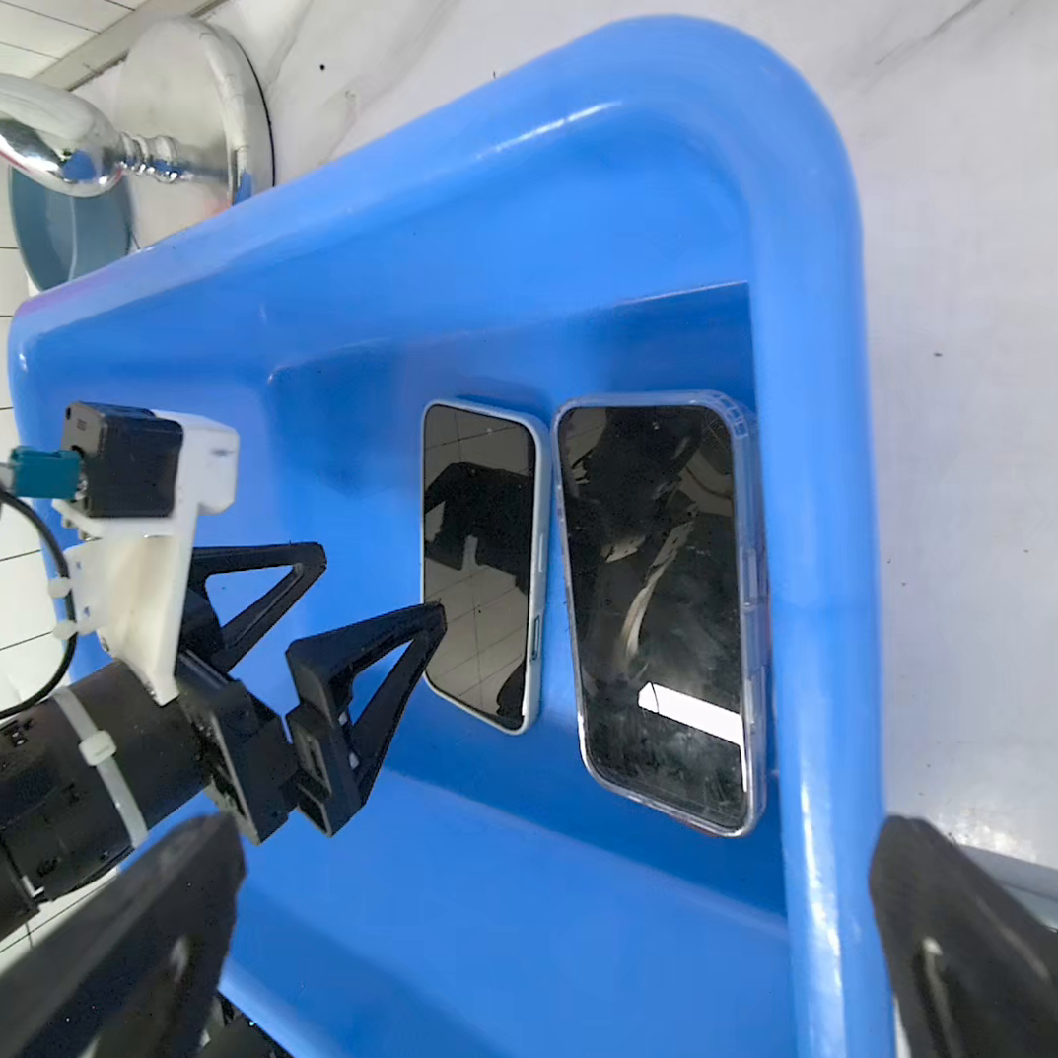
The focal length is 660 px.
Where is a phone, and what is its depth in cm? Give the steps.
Pixel: (664, 552)
Opposite edges: (650, 395), (684, 820)
Size in the image = √((684 - 650)² + (820 - 395)²) = 426 px
Actual size ≈ 15.4 cm
Distance from the camera = focal length · actual size / size in the image = 660 · 15.4 / 426 = 23.9 cm
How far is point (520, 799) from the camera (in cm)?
34.5
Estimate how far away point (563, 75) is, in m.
0.129
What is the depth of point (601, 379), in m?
0.276
